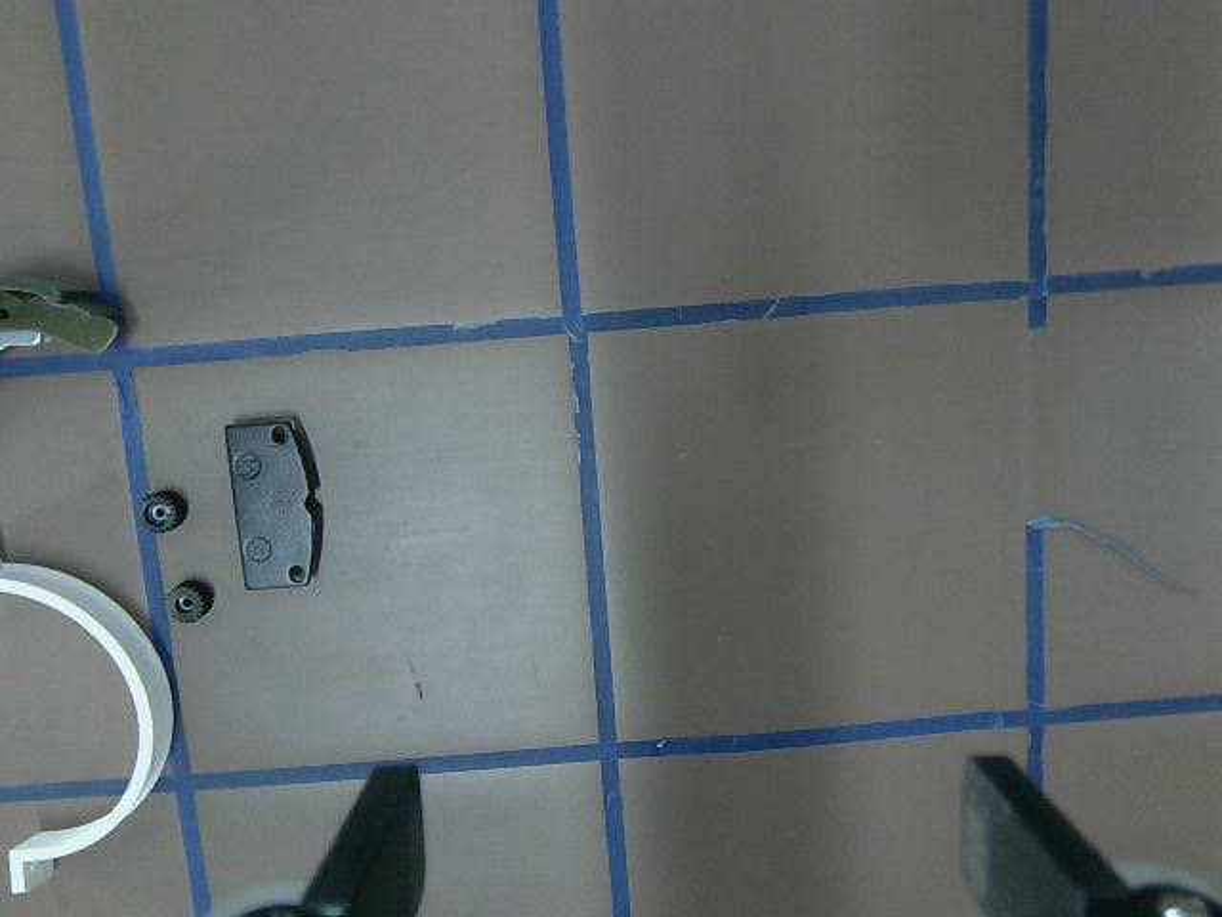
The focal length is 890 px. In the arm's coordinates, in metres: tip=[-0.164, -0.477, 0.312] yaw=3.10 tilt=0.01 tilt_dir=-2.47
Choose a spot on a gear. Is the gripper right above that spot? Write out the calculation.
Gear: pixel (163, 511)
Going straight down, the gripper lands at: (638, 506)
Error right in the image: about -0.254 m
Error up in the image: about 0.003 m
Image right, in the arm's axes = (cos(yaw), sin(yaw)) = (cos(3.10), sin(3.10)) = (-0.999, 0.042)
Image up, in the arm's axes = (-sin(yaw), cos(yaw)) = (-0.042, -0.999)
Move = error right * image right + error up * image up = -0.254 * (-0.999, 0.042) + 0.003 * (-0.042, -0.999) = (0.254, -0.014) m
Target = tip + move = (-0.164, -0.477) + (0.254, -0.014) = (0.090, -0.491) m
Length of the move = sqrt(0.254^2 + (-0.014)^2) = 0.254 m
Lined up (within 0.02 m)? 0.254 >= 0.02, so no
